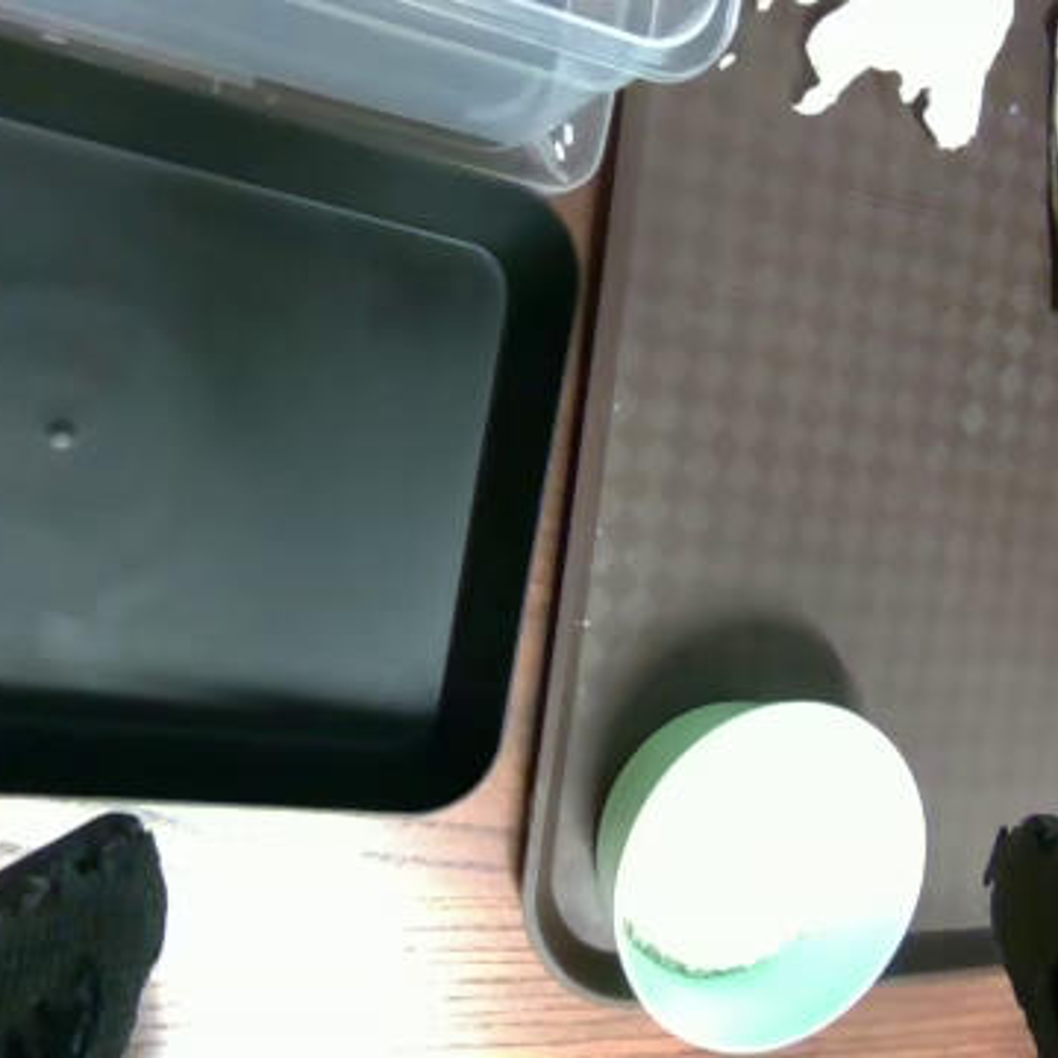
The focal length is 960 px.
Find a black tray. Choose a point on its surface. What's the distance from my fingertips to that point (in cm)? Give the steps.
Where the fingertips would meet: at (565, 867), depth: about 9.5 cm
Black tray: at (101, 351), depth: about 27.4 cm
Forward = object depth - fingertip depth = 27.4 - 9.5 = 17.9 cm
Right of the fingertips: about -13.6 cm
Down from the fingertips: about -8.5 cm
Straight-line distance = sqrt(forward^2 + right^2 + down^2) = sqrt(17.9^2 + (-13.6)^2 + (-8.5)^2) = 24.0 cm
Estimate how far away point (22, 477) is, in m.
0.269
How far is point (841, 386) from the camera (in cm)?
36.6
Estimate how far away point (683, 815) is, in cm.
33.9
